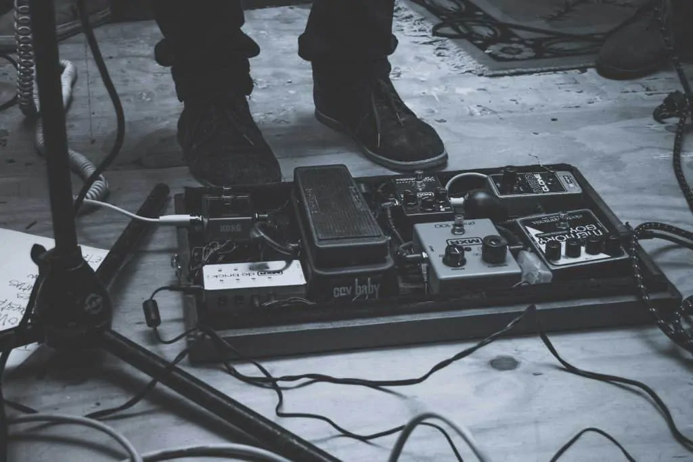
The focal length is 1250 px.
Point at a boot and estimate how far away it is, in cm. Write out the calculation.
Pixel: (375, 115)
Edges: (313, 63), (440, 166)
Size in pixels = sqrt((440 - 313)^2 + (166 - 63)^2) = 164 px
Real size ≈ 25.3 cm
Depth = focal length * real size / size in pixels = 1250 * 25.3 / 164 = 192.8 cm
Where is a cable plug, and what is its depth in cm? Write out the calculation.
Pixel: (181, 220)
Edges: (159, 220), (203, 220)
Size in pixels = 203 - 159 = 44 px
Real size ≈ 5.6 cm
Depth = focal length * real size / size in pixels = 1250 * 5.6 / 44 = 159.1 cm
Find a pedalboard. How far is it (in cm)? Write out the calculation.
Pixel: (406, 258)
Edges: (174, 264), (645, 254)
Size in pixels = sqrt((645 - 174)^2 + (264 - 254)^2) = 471 px
Real size ≈ 57.0 cm
Depth = focal length * real size / size in pixels = 1250 * 57.0 / 471 = 151.3 cm
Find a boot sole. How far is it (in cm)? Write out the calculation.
Pixel: (380, 159)
Edges: (315, 117), (441, 166)
Size in pixels = sqrt((441 - 315)^2 + (166 - 117)^2) = 135 px
Real size ≈ 20.4 cm
Depth = focal length * real size / size in pixels = 1250 * 20.4 / 135 = 188.9 cm
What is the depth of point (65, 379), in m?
1.418
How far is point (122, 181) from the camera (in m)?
1.844
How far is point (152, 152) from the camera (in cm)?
194.3
